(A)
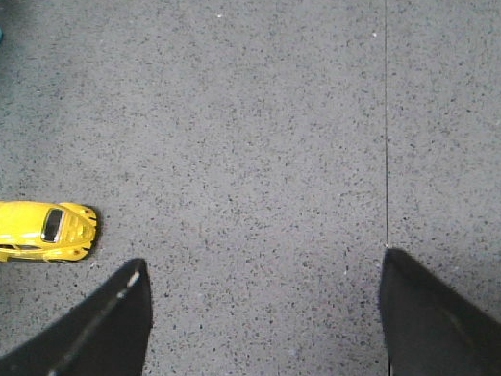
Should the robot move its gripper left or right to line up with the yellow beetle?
left

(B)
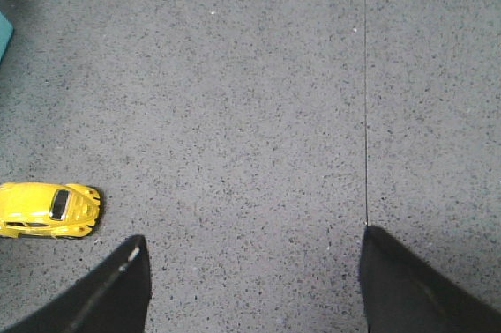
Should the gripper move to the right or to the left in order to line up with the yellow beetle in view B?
left

